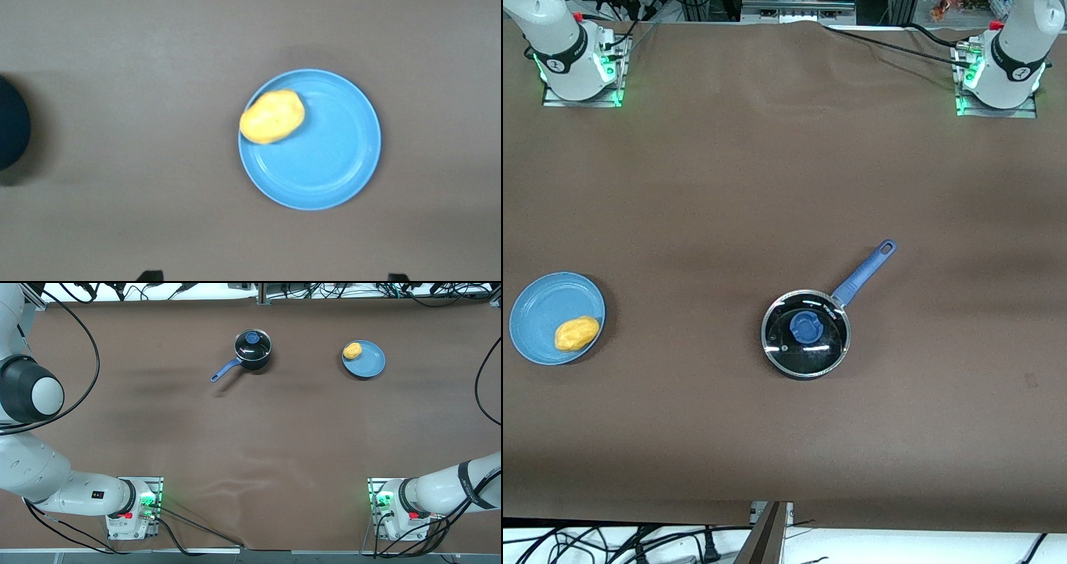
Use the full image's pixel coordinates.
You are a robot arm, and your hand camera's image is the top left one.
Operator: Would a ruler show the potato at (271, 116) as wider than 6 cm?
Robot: Yes
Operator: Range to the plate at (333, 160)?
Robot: 55.2 cm
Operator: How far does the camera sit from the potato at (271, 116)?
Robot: 50.4 cm
